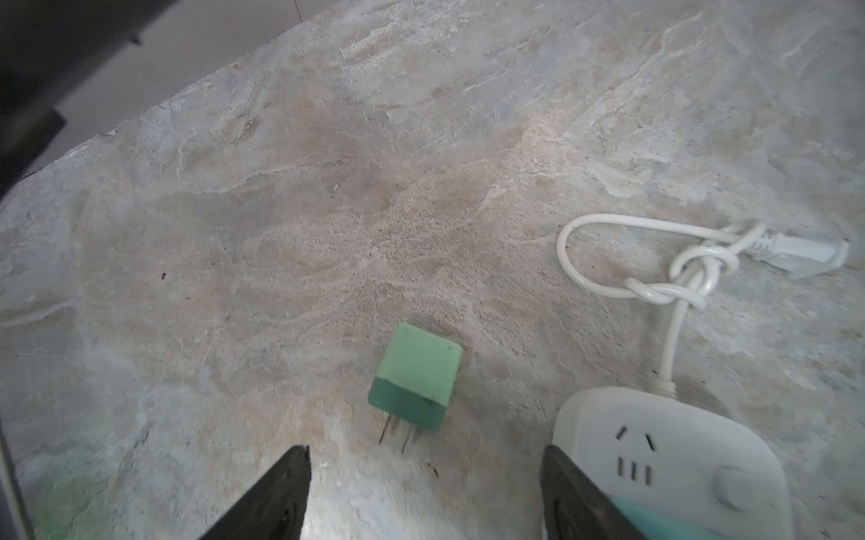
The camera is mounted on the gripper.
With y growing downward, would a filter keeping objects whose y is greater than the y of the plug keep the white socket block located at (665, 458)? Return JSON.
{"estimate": "yes"}
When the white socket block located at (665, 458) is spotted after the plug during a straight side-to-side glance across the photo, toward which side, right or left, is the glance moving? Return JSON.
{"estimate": "right"}
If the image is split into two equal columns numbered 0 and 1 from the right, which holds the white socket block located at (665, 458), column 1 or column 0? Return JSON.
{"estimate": "column 0"}
